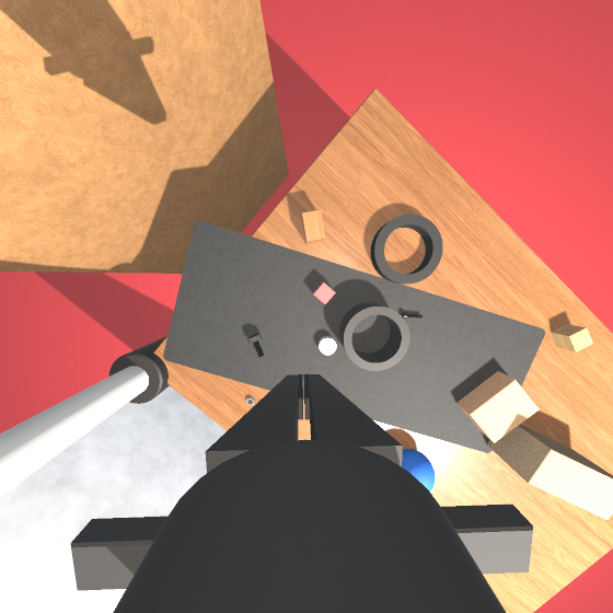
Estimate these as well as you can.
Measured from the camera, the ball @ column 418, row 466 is 38 cm away.
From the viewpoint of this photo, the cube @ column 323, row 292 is 37 cm away.
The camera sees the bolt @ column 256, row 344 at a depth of 39 cm.
